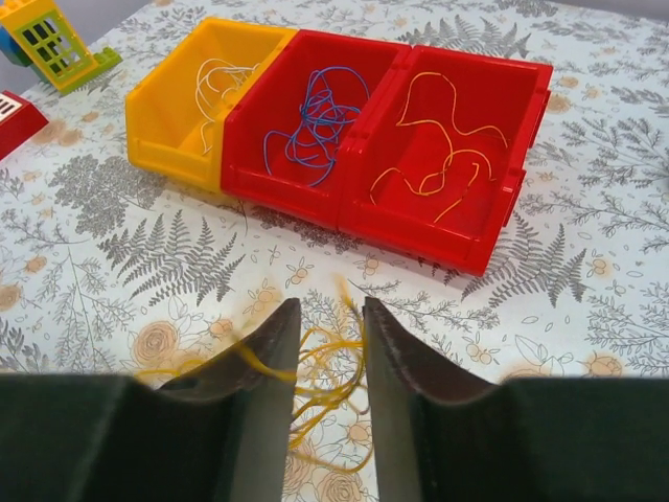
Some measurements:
Is the red plastic tray at (503, 93) small enough across to fit a 20 cm opening? Return JSON.
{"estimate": true}
Give me the depth of the red plastic tray at (503, 93). Report lengths in centimetres. Return JSON.
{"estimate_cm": 35.6}
